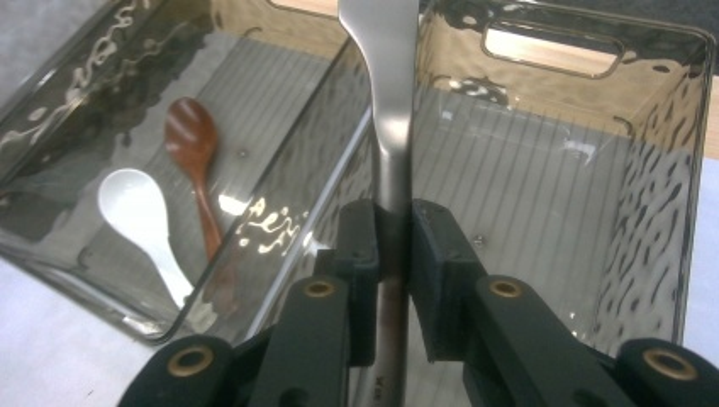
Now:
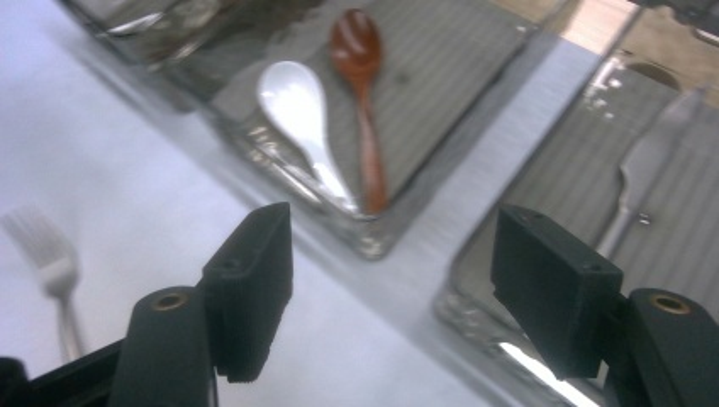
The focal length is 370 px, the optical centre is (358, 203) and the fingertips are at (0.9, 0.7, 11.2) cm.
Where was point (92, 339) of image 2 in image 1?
out of view
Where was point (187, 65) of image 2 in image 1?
[29, 195]
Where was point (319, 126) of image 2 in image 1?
[165, 226]
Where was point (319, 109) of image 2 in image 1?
[164, 209]
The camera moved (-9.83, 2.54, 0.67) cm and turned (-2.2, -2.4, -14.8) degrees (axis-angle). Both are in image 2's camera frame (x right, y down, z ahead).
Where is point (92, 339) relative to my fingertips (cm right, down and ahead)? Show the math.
Same point in image 1: out of view, so can't triangulate
Depth ≈ 22.4 cm
Right of the camera ≈ -16.3 cm
Down from the camera ≈ 8.3 cm
From the fingertips = (right, down, depth) - fingertips = (-16.3, 8.3, 22.4) - (0.9, 0.7, 11.2) = (-17.2, 7.6, 11.2) cm
Between the fingers? no
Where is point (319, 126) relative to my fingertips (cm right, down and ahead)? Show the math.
Same point in image 1: (165, 226)
Lens distortion: small
With the camera's turn undone = (165, 226) rotated by (2.2, 2.4, 14.8) degrees = (186, 165)
Shift in x = 186 - 319 = -133 px
Pixels from centre = 186 - 358 = -172 px
Depth = (focal length × move right - pixels from centre × move ahead) / shift = (370 × (-9.83) - (-172) × 0.67) / (-133) = (-3637.1 - (-115.24)) / (-133) = -3521.86 / (-133) = 26.5 cm
Right of the camera = (x - centre x) × depth / focal length = (319 - 358) × 26.5 / 370 = -2.8 cm
Down from the camera = (y - centre y) × depth / focal length = (126 - 203) × 26.5 / 370 = -5.5 cm
From the fingertips = (right, down, depth) - fingertips = (-2.8, -5.5, 26.5) - (0.9, 0.7, 11.2) = (-3.7, -6.2, 15.3) cm
Between the fingers? no
